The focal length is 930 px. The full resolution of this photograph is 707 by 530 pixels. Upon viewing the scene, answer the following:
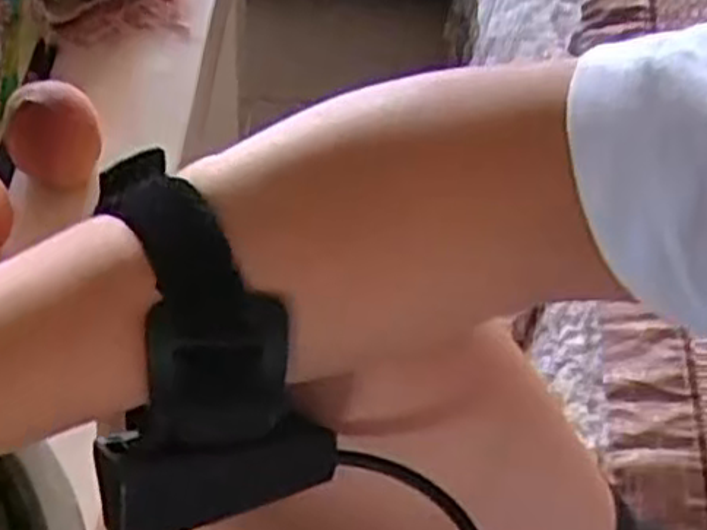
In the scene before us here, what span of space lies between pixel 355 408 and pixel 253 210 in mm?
91

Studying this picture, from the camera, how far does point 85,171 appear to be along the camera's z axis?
0.678 m

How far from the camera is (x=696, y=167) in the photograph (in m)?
0.243

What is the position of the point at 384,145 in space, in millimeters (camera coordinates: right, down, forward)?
(8, -31, 256)

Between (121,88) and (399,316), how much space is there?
24.08 inches

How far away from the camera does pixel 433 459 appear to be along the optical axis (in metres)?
0.326

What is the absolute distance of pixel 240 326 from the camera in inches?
9.29

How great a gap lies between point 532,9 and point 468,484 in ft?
2.043

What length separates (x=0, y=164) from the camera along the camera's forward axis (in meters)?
0.666

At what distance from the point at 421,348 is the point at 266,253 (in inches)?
2.90

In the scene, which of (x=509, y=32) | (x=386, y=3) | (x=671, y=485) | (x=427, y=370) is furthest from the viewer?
(x=386, y=3)

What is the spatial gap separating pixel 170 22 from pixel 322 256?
625 mm

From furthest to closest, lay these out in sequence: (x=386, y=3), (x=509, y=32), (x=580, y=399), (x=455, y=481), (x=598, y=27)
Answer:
(x=386, y=3)
(x=509, y=32)
(x=598, y=27)
(x=580, y=399)
(x=455, y=481)

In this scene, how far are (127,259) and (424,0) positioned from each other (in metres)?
1.413

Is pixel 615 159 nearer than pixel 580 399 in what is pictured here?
Yes

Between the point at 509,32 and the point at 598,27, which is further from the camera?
the point at 509,32

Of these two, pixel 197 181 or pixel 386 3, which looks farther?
pixel 386 3

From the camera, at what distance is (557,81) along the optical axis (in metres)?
0.291

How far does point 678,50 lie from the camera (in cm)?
26.4

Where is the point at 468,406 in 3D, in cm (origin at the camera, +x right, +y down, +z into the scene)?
(3.9, 5.0, 32.9)

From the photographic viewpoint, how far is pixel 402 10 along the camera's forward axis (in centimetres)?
157.8

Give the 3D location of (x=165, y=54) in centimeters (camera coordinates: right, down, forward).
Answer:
(-16.3, -18.0, 81.2)

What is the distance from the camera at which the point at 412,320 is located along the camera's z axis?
0.281m
